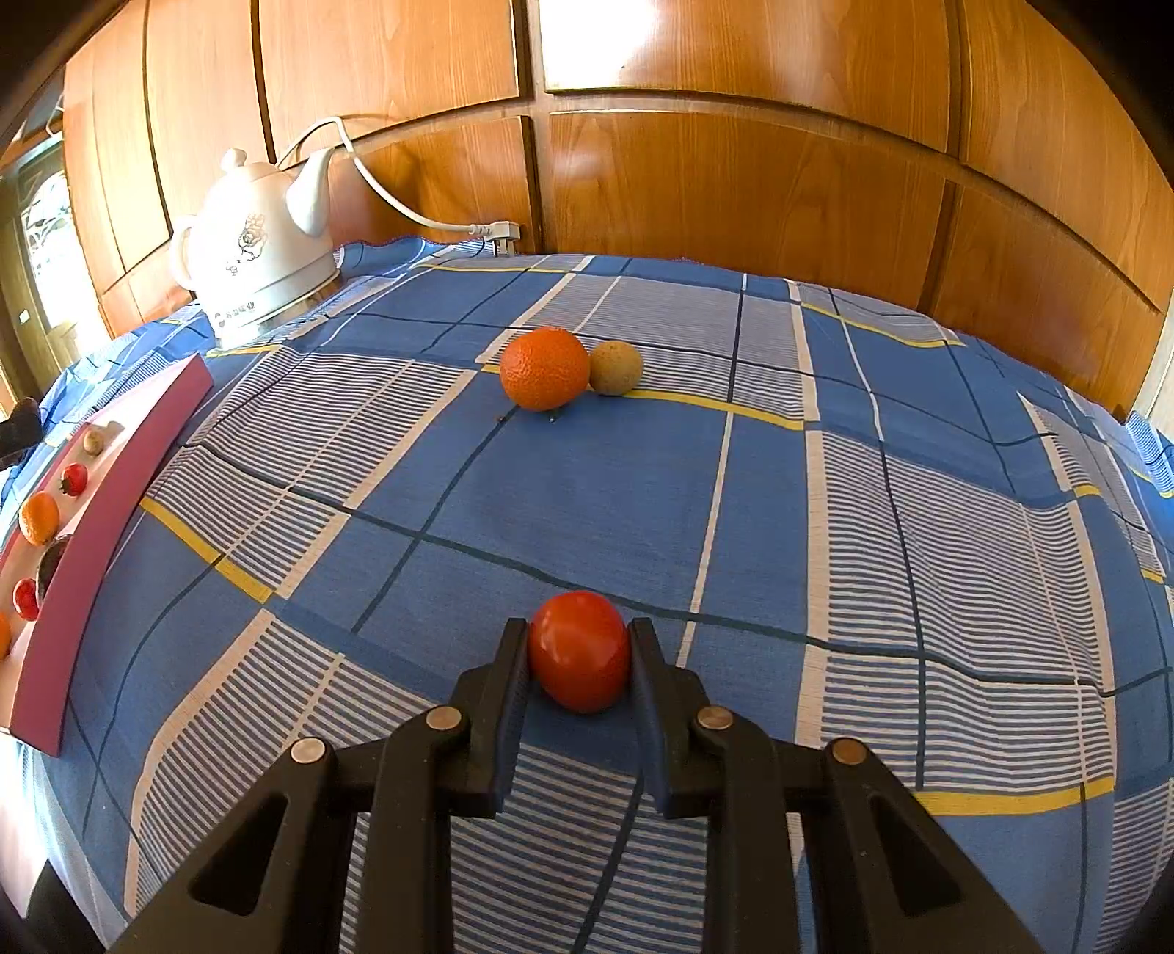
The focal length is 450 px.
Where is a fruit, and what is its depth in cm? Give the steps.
Pixel: (544, 369)
Opposite edges: (502, 387), (586, 351)
Apparent size = √((586 - 502)² + (387 - 351)²) = 91 px
True size ≈ 3.9 cm
Depth = focal length · true size / apparent size = 450 · 3.9 / 91 = 19.3 cm
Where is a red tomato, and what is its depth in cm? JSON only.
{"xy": [580, 654], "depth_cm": 10.3}
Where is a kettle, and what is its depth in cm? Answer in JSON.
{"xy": [258, 249], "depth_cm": 26.6}
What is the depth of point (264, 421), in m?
0.207
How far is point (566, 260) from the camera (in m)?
0.346
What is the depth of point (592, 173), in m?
0.329
